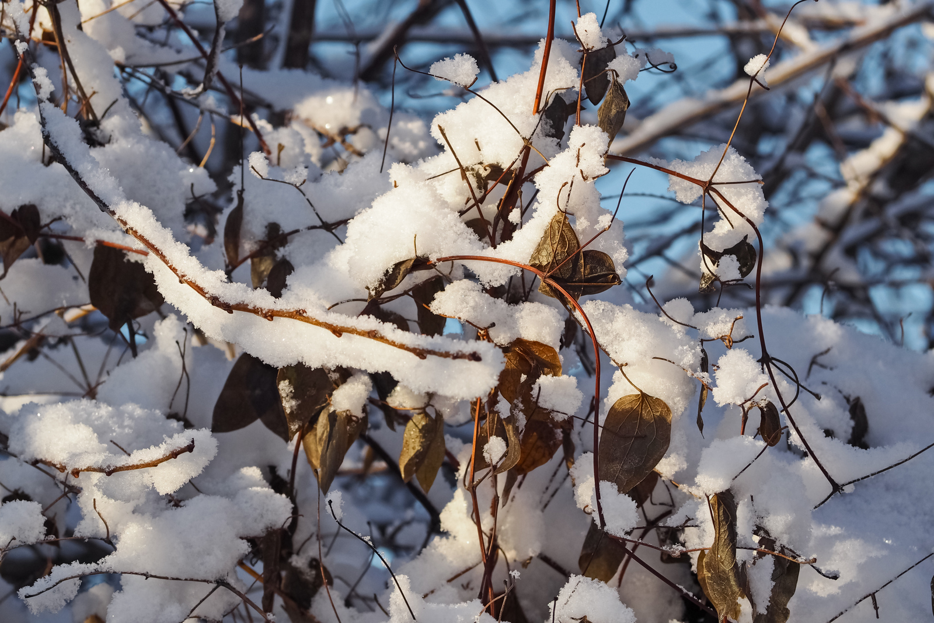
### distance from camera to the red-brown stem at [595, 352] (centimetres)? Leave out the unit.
42.5

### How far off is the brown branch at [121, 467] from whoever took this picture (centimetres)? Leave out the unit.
46.1

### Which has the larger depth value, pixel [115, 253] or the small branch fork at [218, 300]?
pixel [115, 253]

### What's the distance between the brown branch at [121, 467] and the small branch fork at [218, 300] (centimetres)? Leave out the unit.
13.0

